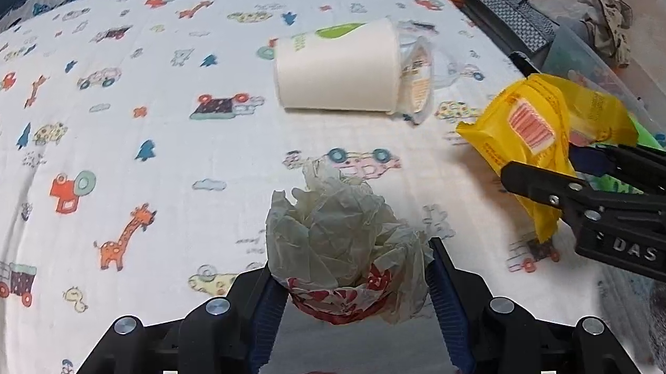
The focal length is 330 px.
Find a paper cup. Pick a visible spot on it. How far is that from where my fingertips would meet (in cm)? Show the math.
Where the fingertips would meet: pixel (355, 248), depth ≈ 13.1 cm
Paper cup: pixel (347, 65), depth ≈ 20.5 cm
Forward = object depth − fingertip depth = 20.5 − 13.1 = 7.4 cm
Right of the fingertips ≈ -0.6 cm
Down from the fingertips ≈ -9.8 cm
Straight-line distance = √(forward² + right² + down²) = √(7.4² + (-0.6)² + (-9.8)²) = 12.3 cm
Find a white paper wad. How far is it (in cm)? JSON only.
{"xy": [347, 260], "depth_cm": 9.1}
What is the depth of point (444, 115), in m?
0.269
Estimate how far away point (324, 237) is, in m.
0.092
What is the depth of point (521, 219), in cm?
21.6
